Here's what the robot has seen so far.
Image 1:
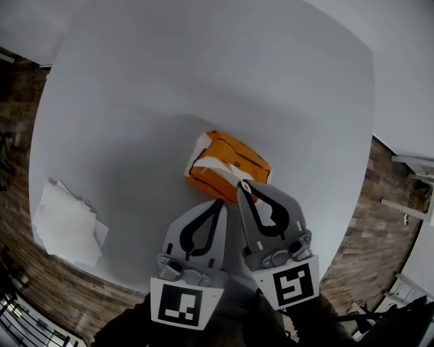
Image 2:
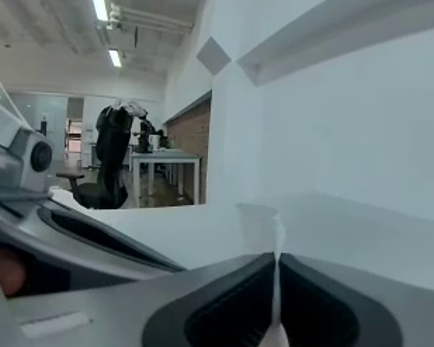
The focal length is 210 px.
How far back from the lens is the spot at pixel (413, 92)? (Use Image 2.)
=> 0.420 m
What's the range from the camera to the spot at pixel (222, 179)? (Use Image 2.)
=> 1.432 m
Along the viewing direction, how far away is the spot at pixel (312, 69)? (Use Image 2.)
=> 0.842 m
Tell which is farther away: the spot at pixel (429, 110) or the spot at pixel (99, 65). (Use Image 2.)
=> the spot at pixel (99, 65)
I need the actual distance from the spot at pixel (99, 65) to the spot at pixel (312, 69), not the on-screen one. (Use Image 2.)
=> 6.611 m
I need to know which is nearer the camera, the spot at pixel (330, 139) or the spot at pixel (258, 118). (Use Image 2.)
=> the spot at pixel (330, 139)
